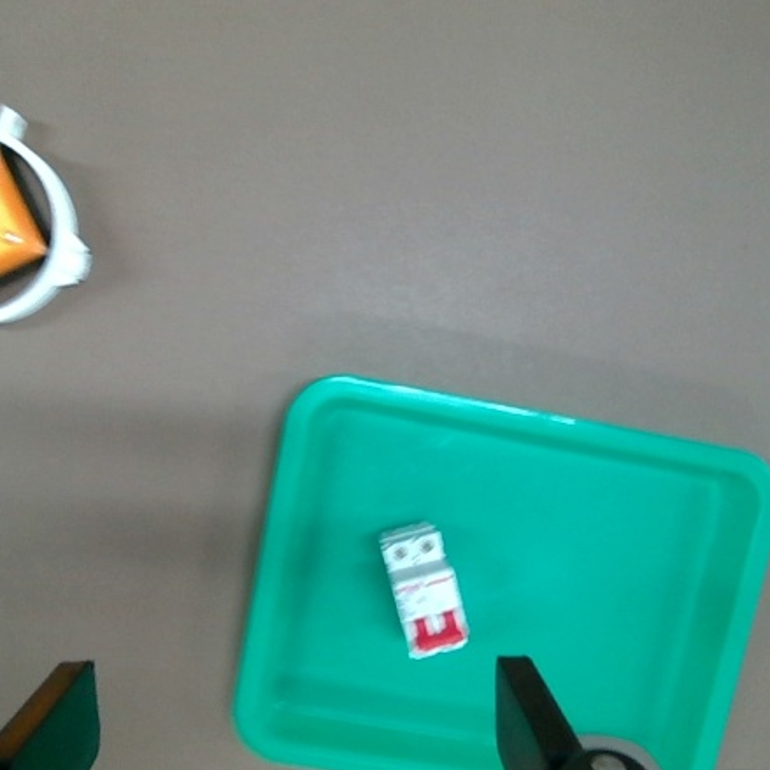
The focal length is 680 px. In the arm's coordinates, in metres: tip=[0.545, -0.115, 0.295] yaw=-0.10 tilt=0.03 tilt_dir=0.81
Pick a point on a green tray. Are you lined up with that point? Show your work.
Green tray: pixel (607, 548)
Going straight down, the gripper lands at: (311, 475)
Error right in the picture ≈ 0.204 m
Error up in the picture ≈ -0.057 m
Picture right, in the arm's axes = (cos(yaw), sin(yaw)) = (cos(-0.10), sin(-0.10)) = (0.995, -0.100)
Picture up, in the arm's axes = (-sin(yaw), cos(yaw)) = (0.100, 0.995)
Move = error right × picture right + error up × picture up = 0.204 × (0.995, -0.100) + (-0.057) × (0.100, 0.995) = (0.197, -0.077) m
New position = tip + move = (0.545, -0.115) + (0.197, -0.077) = (0.742, -0.192) m
Length of the move = √(0.197² + (-0.077)²) = 0.212 m
Lined up (within 0.02 m)? 0.212 ≥ 0.02, so no
